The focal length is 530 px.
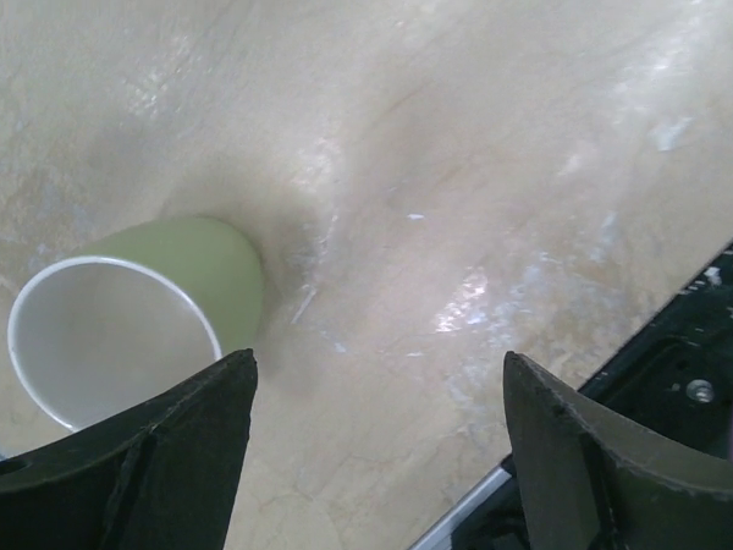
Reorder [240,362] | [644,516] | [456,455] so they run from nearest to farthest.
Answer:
[644,516], [240,362], [456,455]

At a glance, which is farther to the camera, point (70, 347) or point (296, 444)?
point (296, 444)

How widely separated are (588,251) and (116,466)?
25.6cm

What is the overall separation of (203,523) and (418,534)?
0.28 m

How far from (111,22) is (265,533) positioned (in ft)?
1.05

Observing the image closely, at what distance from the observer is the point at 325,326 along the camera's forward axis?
12.00 inches

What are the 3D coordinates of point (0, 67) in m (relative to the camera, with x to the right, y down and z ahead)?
(-0.179, -0.102, 0.271)

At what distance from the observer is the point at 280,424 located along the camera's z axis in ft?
1.08

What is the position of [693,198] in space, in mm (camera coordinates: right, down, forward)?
(172, -40, 262)

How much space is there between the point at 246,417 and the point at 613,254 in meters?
0.22

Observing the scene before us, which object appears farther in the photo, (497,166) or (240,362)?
(497,166)

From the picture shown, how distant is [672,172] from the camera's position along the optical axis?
259 mm

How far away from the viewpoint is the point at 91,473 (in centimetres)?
7.3

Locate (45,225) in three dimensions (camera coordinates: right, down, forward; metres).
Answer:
(-0.173, -0.027, 0.297)

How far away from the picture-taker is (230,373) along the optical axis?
0.421 ft

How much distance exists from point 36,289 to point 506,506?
286 mm

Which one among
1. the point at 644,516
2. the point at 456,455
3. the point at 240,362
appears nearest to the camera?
the point at 644,516

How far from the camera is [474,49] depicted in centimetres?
24.8

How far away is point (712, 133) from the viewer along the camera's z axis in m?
0.25

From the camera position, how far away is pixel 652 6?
235 mm

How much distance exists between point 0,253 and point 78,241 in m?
0.05

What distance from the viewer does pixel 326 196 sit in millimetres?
279

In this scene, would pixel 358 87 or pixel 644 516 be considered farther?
pixel 358 87
